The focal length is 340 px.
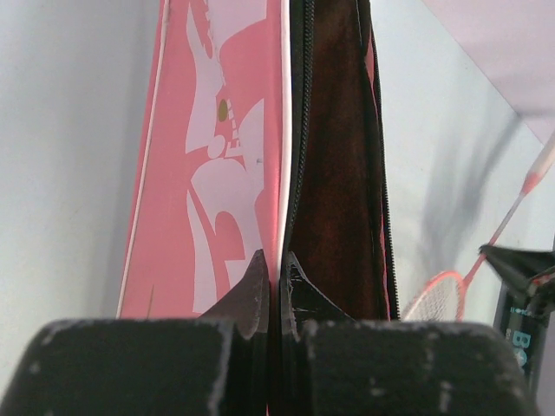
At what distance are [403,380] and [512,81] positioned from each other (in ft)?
2.393

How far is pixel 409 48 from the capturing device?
1.518 feet

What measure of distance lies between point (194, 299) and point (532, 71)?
2.183ft

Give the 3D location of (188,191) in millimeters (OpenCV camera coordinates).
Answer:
(-51, -12, 189)

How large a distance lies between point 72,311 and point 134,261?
0.189 ft

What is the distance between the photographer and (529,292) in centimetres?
41.8

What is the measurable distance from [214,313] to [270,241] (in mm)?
43

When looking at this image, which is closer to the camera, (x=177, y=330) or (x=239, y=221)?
(x=177, y=330)

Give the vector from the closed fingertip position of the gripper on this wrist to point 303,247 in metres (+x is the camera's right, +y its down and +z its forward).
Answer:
(0.016, 0.003, 0.048)

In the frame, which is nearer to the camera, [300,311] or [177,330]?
[177,330]

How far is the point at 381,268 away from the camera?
18.9 centimetres

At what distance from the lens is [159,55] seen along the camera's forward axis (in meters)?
0.246

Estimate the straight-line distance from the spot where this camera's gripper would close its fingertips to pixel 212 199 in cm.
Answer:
4.3

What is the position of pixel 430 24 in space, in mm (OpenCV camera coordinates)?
(220, -275, 489)

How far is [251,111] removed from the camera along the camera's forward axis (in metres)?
0.138

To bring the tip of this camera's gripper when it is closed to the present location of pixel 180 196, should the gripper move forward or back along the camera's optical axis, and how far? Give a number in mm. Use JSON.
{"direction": "forward", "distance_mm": 48}

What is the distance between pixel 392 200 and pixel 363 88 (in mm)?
265

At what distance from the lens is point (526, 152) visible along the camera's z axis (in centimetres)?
68.7

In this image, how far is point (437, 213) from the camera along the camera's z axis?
0.509 metres

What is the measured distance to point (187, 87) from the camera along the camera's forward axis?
0.202 metres

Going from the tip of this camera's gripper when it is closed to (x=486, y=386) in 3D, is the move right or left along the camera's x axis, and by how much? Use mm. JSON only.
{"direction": "right", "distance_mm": 21}

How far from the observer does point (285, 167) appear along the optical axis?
0.387 ft

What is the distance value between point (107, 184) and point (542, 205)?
0.858 meters

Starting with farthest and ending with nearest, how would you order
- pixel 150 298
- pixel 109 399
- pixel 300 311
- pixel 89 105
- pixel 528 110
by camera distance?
pixel 528 110 > pixel 89 105 > pixel 150 298 > pixel 300 311 > pixel 109 399

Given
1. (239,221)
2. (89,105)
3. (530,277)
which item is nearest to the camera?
(239,221)

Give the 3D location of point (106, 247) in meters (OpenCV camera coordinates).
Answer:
(-0.130, 0.026, 0.252)

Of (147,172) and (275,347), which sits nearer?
(275,347)
